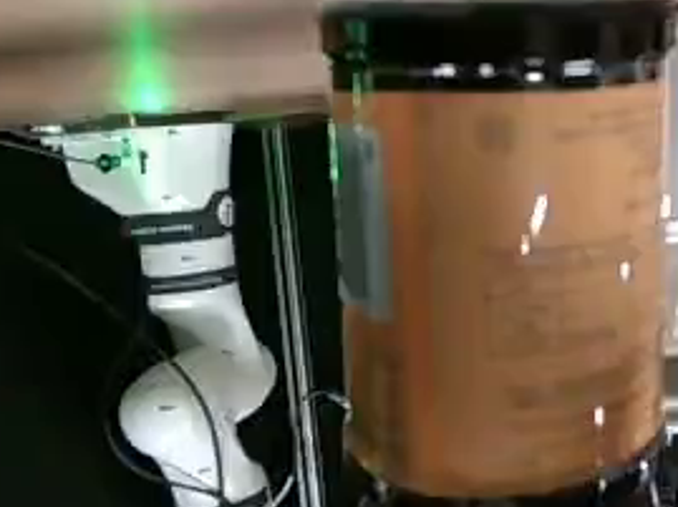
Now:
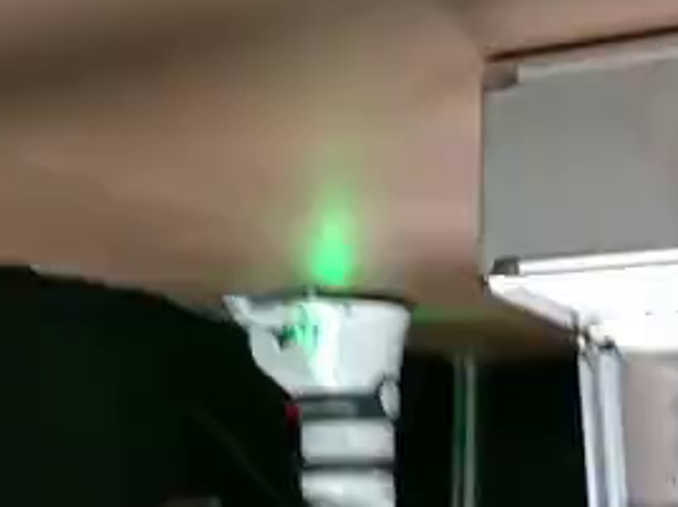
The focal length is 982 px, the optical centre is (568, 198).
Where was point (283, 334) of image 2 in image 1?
[105, 160]
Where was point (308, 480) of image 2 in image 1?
[155, 299]
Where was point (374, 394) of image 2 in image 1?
[210, 211]
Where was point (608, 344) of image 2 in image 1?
hidden
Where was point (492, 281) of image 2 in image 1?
hidden
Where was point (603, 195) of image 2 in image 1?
hidden
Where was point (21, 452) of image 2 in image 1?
out of view
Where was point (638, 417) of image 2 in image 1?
hidden
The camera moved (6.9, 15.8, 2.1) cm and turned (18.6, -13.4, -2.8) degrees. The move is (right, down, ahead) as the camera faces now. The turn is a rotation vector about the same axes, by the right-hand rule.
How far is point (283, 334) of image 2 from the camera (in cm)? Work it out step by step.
In image 1: (105, 160)
Lens distortion: small
With the camera's turn undone = (105, 160) rotated by (-18.6, 13.4, 2.8) degrees = (347, 461)
Parallax in y = 461 − 334 = 127 px
Pixels from centre = 461 − 198 = 263 px
Depth = (focal length × move down − pixels from centre × move ahead) / parallax = (982 × 15.8 − 263 × 2.1) / 127 = (15515.6 − 552.3) / 127 = 14963.3 / 127 = 117.8 cm
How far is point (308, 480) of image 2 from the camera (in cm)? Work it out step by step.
In image 1: (155, 299)
Lens distortion: small
With the camera's turn undone = (155, 299) rotated by (-18.6, 13.4, 2.8) degrees = (372, 610)
Parallax in y = 610 − 480 = 130 px
Pixels from centre = 610 − 198 = 412 px
Depth = (focal length × move down − pixels from centre × move ahead) / parallax = (982 × 15.8 − 412 × 2.1) / 130 = (15515.6 − 865.2) / 130 = 14650.4 / 130 = 112.7 cm
